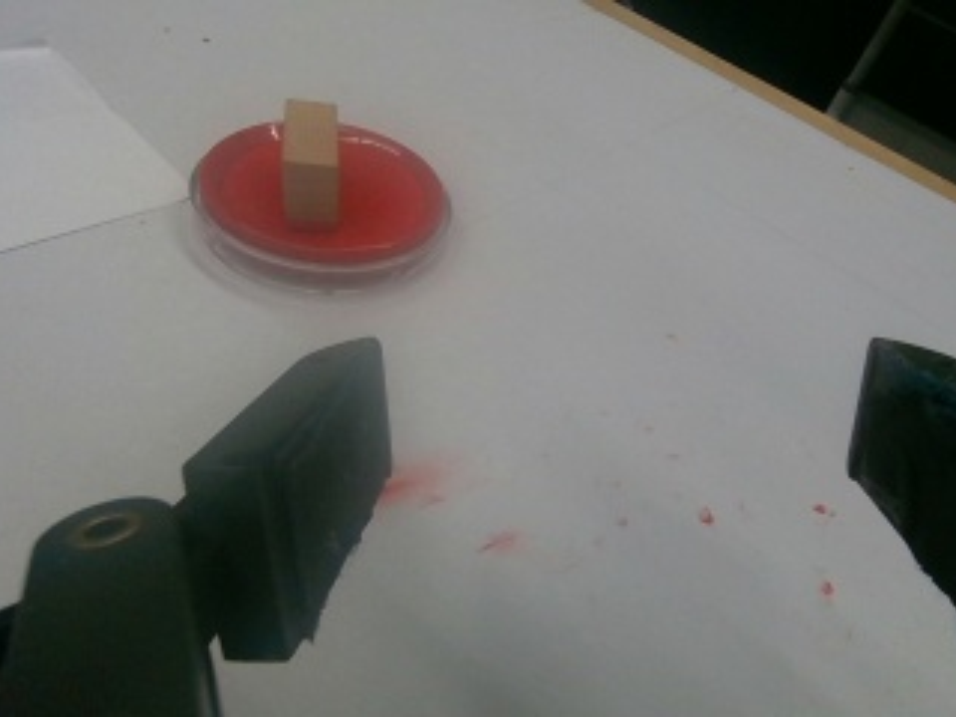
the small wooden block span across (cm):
1.4
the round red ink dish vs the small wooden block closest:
small wooden block
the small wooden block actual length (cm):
3.8
